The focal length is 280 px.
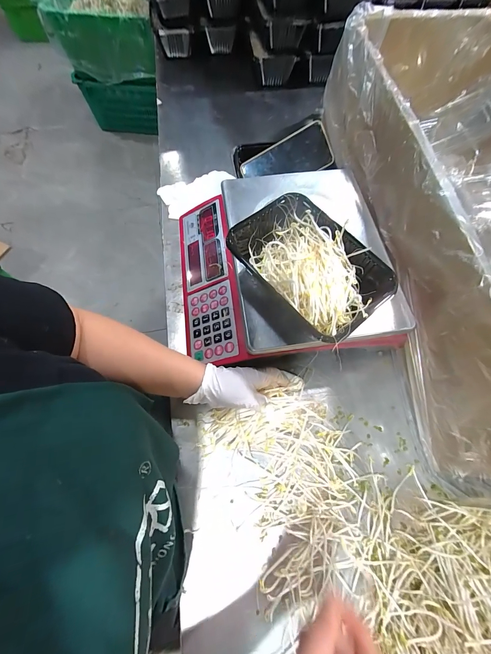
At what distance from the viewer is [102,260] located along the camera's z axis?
1601 mm

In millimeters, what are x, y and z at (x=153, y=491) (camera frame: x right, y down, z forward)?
(-76, 134, 229)

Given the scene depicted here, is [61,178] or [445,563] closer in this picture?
[445,563]

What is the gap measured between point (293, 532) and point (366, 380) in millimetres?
236

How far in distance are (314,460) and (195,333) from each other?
0.248 metres

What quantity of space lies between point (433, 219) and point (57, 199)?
80.77 inches

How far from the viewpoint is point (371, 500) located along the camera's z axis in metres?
0.374

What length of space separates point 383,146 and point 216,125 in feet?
1.453

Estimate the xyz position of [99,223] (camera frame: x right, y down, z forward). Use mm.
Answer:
(-870, -616, 1673)

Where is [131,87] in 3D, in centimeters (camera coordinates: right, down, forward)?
(-66.2, -140.0, 163.4)

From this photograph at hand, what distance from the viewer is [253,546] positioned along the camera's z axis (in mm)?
352

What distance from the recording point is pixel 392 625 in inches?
12.51

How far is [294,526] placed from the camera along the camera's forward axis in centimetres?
35.9

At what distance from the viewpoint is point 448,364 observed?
34.2 centimetres

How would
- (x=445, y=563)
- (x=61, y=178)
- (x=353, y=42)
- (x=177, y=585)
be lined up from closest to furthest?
1. (x=177, y=585)
2. (x=445, y=563)
3. (x=353, y=42)
4. (x=61, y=178)

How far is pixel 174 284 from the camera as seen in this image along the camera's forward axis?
507 millimetres

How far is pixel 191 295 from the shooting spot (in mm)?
449

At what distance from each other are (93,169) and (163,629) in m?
2.106

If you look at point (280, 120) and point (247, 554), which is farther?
point (280, 120)

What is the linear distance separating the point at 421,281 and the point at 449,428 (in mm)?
190

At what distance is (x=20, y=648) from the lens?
13.0cm

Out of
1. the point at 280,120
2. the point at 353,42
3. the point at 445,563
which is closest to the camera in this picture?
the point at 445,563

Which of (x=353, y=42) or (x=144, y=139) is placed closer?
(x=353, y=42)
